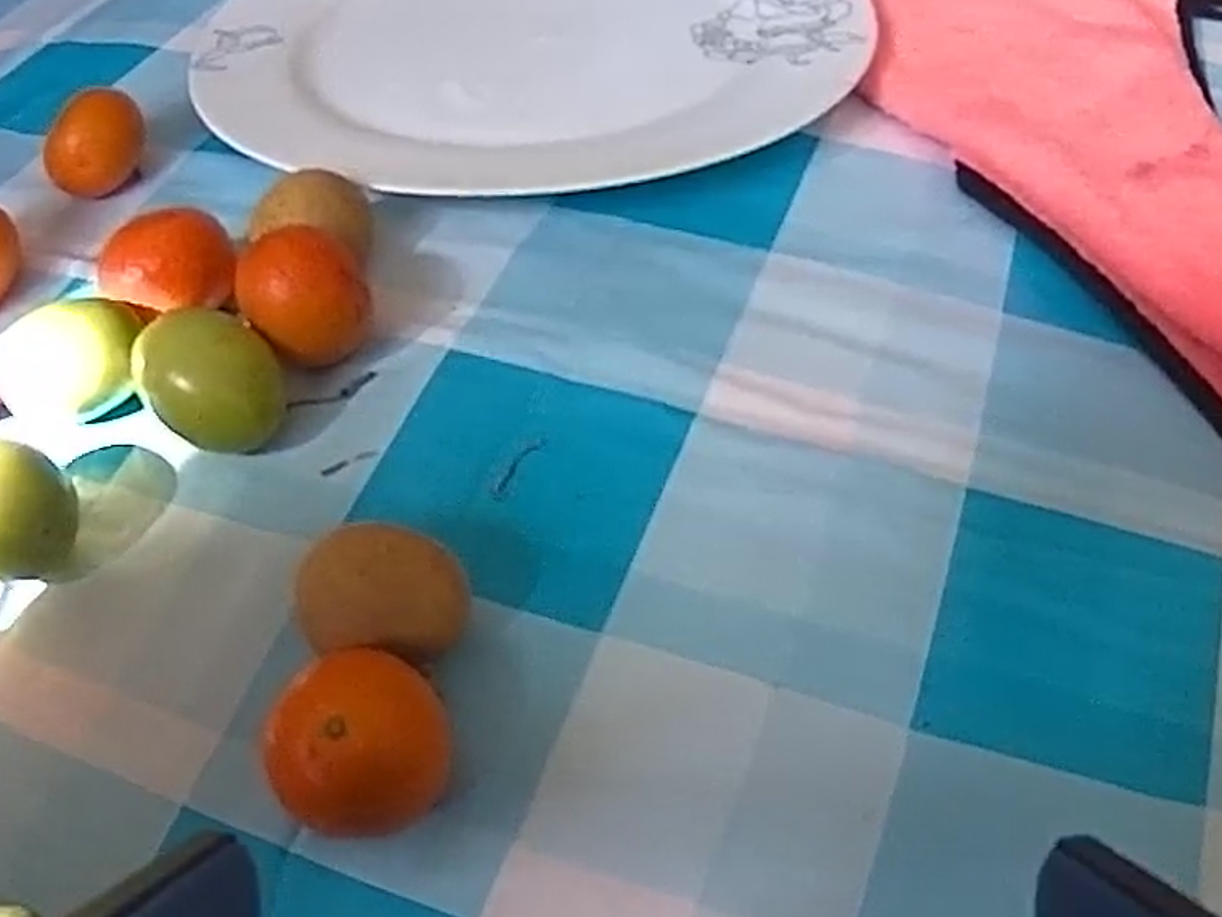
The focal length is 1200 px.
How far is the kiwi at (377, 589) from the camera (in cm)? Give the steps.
Actual span ≈ 2.9 cm
Endpoints: (292, 586), (469, 594)
Span in pixels = sqrt((469 - 292)^2 + (594 - 586)^2) = 177 px
Depth = focal length * actual span / span in pixels = 1200 * 2.9 / 177 = 19.7 cm
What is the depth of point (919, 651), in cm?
20.2
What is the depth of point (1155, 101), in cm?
26.6
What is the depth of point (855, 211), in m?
0.28
